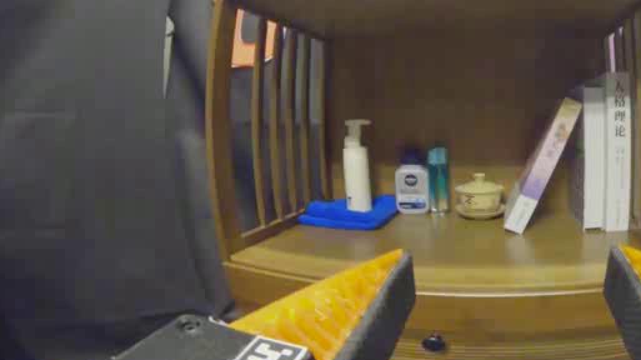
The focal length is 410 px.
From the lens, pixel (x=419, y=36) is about 0.701 metres away.
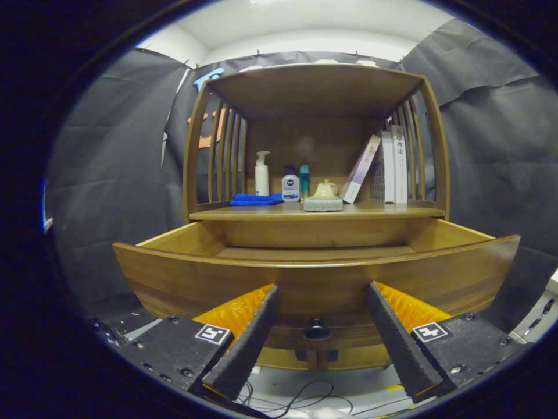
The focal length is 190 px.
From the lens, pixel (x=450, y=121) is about 0.596 metres away.
